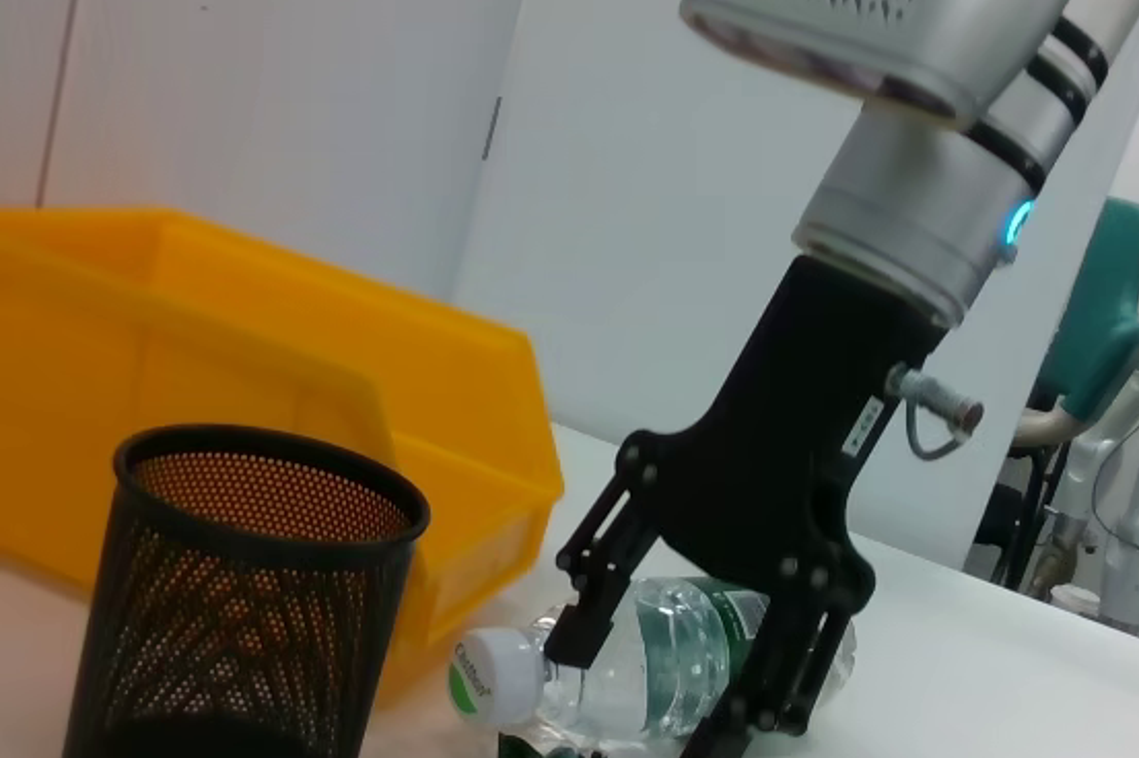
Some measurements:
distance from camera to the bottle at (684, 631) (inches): 18
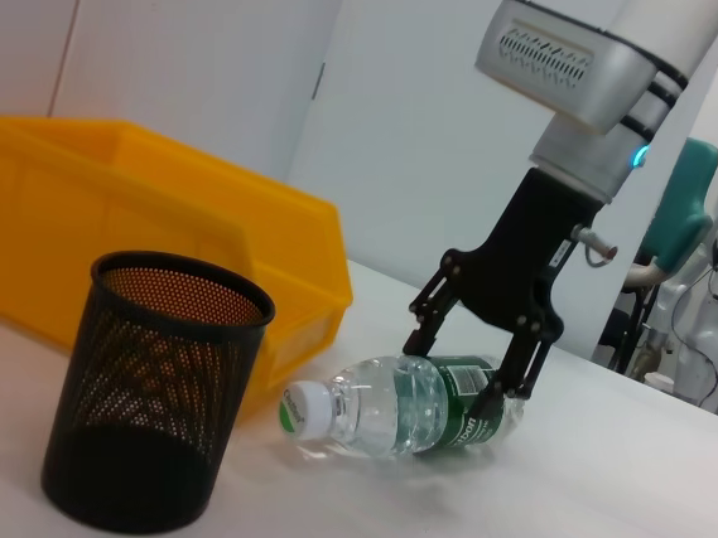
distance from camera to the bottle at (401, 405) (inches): 18
